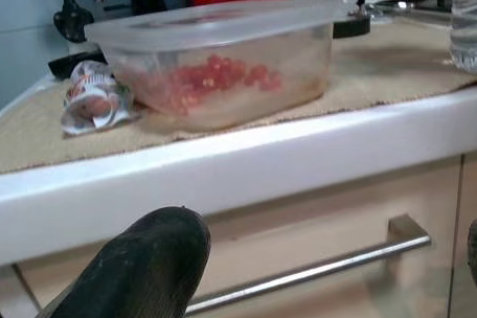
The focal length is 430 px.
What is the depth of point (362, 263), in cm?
26.5
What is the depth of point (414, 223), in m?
0.293
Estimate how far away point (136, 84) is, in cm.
26.4
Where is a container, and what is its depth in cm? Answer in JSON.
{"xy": [224, 65], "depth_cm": 21.8}
